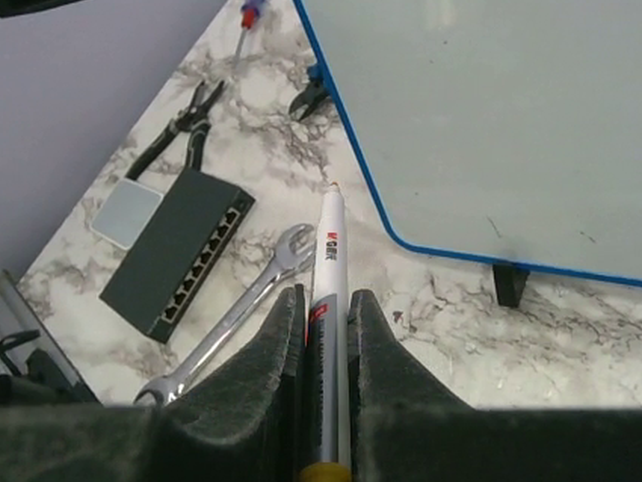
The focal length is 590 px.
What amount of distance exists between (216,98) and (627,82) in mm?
529

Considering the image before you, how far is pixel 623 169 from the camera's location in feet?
0.911

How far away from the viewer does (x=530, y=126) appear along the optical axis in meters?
0.292

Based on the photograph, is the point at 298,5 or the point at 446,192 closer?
the point at 298,5

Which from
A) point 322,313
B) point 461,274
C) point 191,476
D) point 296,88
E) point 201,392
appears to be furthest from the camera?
point 296,88

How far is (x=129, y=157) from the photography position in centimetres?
75.3

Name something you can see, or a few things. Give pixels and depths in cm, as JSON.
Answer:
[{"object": "silver open-ended wrench", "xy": [224, 313], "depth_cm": 52.6}]

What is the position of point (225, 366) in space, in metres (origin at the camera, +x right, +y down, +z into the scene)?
(-0.015, 0.020, 0.098)

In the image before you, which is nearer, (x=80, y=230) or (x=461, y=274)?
(x=461, y=274)

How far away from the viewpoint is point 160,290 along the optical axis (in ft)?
1.803

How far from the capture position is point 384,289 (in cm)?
44.0

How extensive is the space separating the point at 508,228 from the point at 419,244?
7.5 centimetres

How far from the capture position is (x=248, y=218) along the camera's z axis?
56.7 centimetres

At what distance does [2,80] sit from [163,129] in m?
0.195

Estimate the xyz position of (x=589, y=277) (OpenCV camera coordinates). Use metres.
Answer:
(0.157, 0.021, 0.336)

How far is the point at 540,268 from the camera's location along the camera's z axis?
354 millimetres

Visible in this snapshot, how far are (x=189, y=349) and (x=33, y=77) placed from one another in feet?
1.396

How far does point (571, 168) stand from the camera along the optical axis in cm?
29.4
